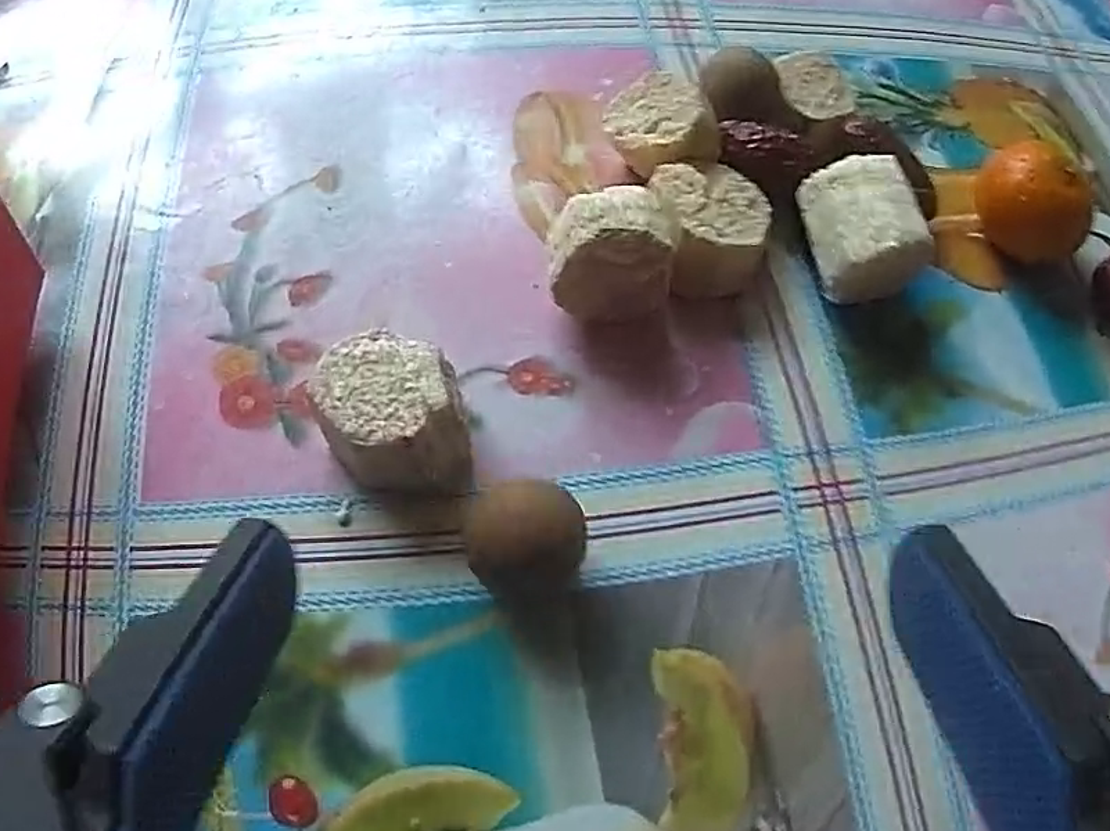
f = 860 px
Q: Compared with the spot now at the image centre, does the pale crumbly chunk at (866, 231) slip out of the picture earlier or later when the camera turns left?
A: earlier
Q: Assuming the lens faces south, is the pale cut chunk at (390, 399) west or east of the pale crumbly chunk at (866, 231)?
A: east
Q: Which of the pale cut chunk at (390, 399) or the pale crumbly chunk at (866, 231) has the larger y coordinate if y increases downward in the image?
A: the pale cut chunk
